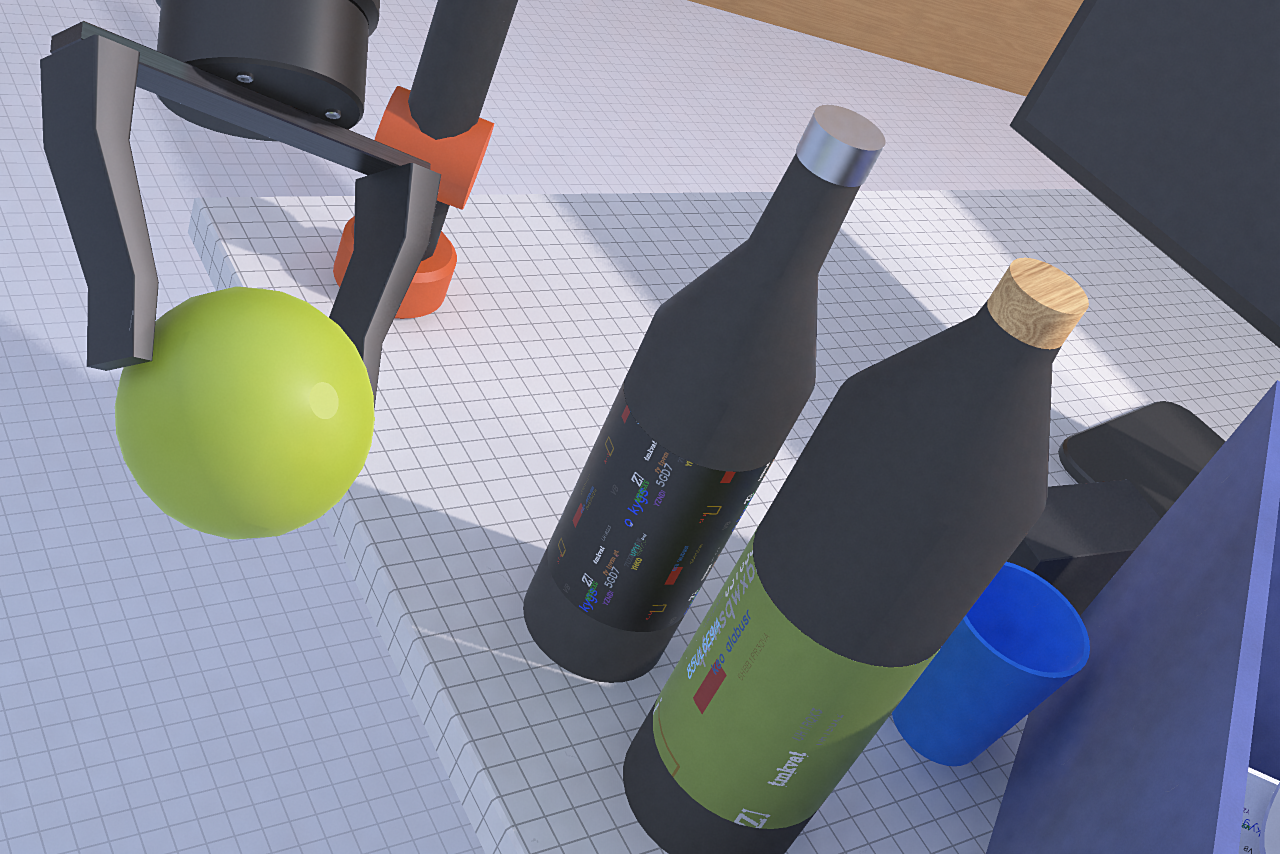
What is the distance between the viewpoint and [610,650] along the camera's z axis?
0.70 meters

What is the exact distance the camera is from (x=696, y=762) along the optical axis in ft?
2.06

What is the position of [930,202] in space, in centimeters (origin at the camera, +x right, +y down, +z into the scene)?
(24.3, -18.8, 122.9)

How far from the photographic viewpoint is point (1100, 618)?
30.74 inches

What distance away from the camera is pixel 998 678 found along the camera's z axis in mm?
704

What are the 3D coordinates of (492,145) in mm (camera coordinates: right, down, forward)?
(-229, -437, 2281)

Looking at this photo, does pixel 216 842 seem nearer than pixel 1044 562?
No

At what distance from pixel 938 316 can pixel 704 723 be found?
1.825 ft

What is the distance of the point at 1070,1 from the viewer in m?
3.07

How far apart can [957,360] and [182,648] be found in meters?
1.08

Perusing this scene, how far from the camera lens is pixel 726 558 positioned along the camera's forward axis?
2.682ft

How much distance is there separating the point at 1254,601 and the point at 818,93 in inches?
93.88

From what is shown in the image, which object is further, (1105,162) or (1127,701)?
(1105,162)

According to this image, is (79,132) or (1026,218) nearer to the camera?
(79,132)

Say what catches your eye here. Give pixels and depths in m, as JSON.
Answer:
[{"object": "cup", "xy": [985, 680], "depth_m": 0.709}]

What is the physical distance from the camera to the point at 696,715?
2.039 feet

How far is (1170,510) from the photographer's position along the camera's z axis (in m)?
0.77

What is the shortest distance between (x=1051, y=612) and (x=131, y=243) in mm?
512
